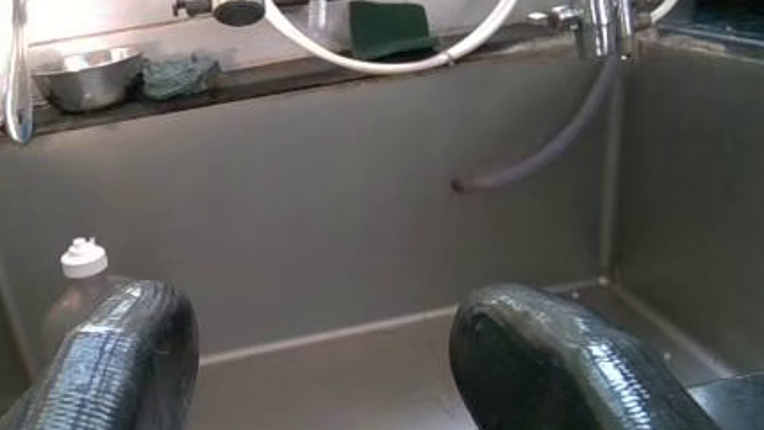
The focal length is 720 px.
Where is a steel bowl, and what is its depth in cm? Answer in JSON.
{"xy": [90, 79], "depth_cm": 50.5}
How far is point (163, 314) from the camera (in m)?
0.08
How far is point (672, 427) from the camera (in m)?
0.06
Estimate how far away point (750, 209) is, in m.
0.45
